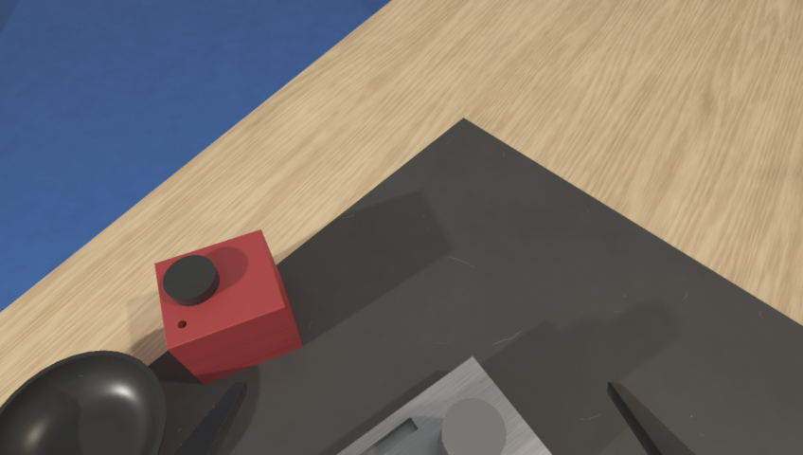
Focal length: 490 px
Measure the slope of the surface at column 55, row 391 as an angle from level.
roughly 51 deg
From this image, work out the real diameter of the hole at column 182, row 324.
roughly 0.2 inches
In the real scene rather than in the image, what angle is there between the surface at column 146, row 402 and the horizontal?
roughly 41 deg
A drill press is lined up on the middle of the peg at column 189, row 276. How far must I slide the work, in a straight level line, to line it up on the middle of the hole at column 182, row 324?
roughly 1.0 inches
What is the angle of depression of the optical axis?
roughly 55 deg
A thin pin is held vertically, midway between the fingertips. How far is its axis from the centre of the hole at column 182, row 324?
roughly 5.8 inches
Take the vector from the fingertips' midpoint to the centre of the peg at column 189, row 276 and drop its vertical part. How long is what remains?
roughly 6.3 inches
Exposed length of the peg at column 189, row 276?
roughly 0.3 inches
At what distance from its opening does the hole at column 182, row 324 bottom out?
roughly 0.2 inches
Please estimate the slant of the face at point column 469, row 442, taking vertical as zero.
roughly 90 deg
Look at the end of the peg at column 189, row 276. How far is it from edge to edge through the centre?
roughly 1.2 inches
